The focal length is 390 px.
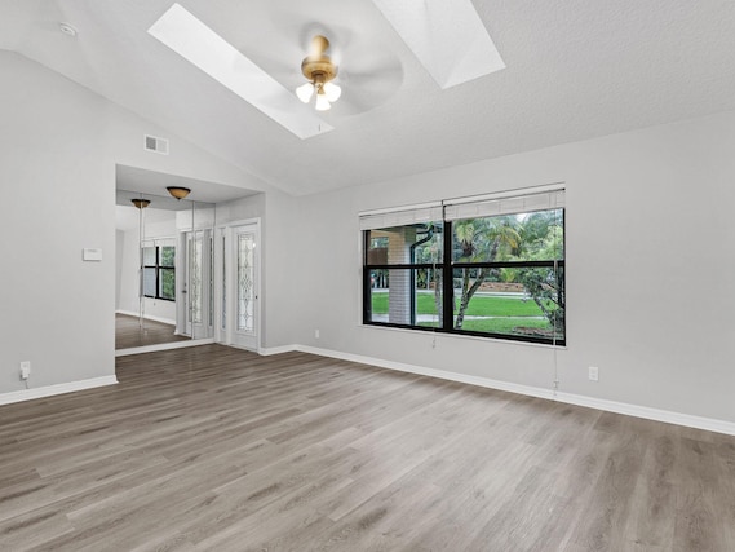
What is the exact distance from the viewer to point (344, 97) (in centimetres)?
380

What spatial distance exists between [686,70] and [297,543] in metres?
3.82

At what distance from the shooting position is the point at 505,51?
9.47 ft

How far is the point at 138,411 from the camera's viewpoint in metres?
3.38

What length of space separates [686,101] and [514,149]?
133 centimetres

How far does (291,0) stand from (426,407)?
3.48 metres

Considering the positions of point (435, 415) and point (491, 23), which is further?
point (435, 415)

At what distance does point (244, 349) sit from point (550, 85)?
530 centimetres

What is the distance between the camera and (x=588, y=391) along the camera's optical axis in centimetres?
372

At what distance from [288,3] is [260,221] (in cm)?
347

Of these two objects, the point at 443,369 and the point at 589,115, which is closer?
the point at 589,115

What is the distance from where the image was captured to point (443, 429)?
310 cm

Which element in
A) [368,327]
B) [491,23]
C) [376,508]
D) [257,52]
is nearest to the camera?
[376,508]

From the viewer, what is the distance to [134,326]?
5696mm

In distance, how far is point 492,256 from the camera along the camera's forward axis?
442 centimetres

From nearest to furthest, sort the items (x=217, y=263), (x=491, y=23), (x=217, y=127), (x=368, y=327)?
(x=491, y=23) → (x=217, y=127) → (x=368, y=327) → (x=217, y=263)

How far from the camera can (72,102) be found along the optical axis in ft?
13.0

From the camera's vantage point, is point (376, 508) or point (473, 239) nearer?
point (376, 508)

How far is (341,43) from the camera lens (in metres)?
3.14

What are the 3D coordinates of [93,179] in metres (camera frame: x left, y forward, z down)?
(2.99, 4.12, -1.06)

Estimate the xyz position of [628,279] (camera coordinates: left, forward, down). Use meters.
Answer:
(-2.28, 3.53, 0.03)

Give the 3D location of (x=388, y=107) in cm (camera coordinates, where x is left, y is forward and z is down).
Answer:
(-19, 374, -160)

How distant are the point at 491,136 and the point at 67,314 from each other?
4.70m
